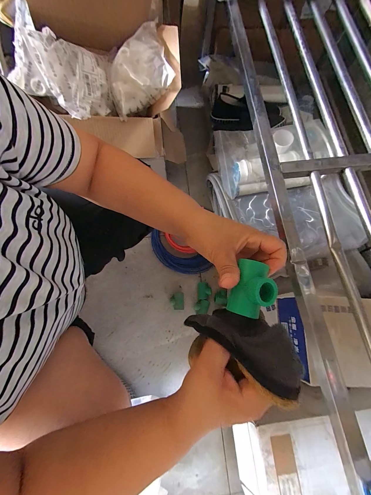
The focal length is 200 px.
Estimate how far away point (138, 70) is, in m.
0.433
